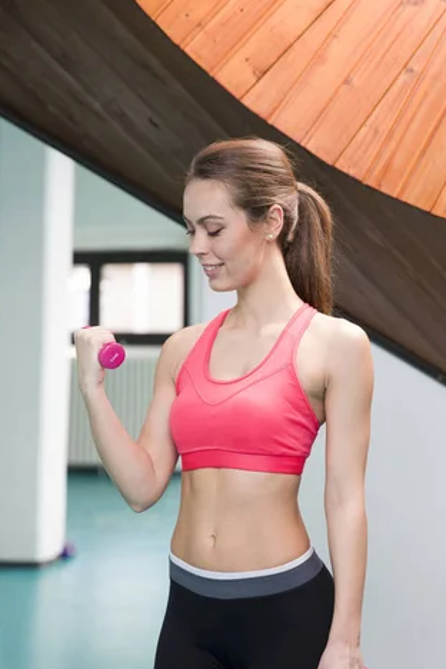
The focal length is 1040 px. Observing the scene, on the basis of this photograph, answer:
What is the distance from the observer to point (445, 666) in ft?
8.84

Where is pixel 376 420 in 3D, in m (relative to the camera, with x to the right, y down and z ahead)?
(0.40, 0.23, 2.72)

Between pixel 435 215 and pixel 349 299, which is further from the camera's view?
pixel 349 299

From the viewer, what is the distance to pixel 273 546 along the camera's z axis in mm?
1488

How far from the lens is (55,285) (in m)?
6.07

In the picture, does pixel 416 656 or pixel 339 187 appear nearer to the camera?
pixel 339 187

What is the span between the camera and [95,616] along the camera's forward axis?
15.8ft

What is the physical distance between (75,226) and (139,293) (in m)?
0.91

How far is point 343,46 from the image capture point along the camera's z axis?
223 cm

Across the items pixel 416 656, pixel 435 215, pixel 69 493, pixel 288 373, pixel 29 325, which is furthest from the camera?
pixel 69 493

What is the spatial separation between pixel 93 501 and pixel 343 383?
7018mm

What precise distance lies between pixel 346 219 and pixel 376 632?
3.59ft

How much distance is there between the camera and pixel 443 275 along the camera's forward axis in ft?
7.83

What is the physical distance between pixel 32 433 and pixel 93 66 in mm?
3807

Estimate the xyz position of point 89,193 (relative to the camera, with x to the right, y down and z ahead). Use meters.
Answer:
(-1.24, -1.31, 9.76)

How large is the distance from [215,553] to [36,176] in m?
4.73

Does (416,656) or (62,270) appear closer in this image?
(416,656)

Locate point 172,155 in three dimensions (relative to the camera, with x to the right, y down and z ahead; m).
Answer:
(-0.13, -0.45, 2.65)

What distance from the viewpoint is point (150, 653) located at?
427 cm

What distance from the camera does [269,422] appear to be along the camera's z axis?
1474 millimetres

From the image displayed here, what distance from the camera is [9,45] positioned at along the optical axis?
8.32ft

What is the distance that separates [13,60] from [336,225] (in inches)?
35.7

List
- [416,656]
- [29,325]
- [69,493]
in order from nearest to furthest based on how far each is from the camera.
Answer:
[416,656], [29,325], [69,493]
